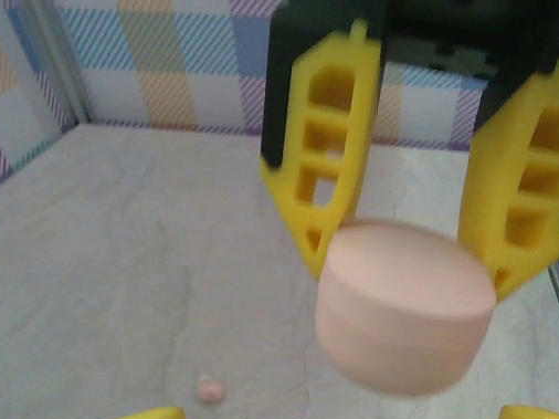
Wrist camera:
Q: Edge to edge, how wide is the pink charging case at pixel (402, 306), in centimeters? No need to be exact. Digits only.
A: 4
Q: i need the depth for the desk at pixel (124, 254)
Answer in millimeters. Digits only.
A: 483
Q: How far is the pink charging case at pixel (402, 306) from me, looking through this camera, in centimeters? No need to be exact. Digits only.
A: 8
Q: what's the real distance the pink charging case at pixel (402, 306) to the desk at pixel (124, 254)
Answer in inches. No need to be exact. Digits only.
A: 19
